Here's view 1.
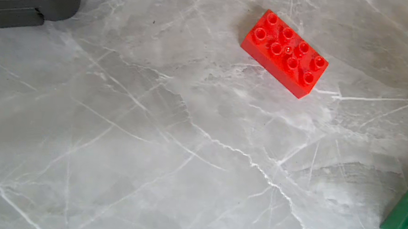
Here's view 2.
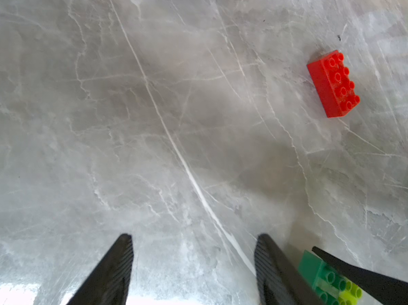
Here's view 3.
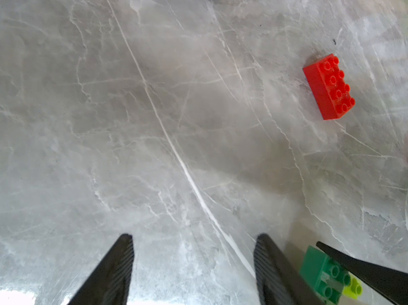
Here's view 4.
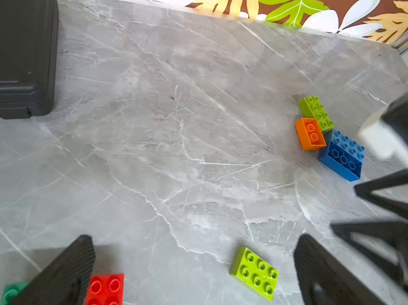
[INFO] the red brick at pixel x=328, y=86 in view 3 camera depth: 25.6 cm.
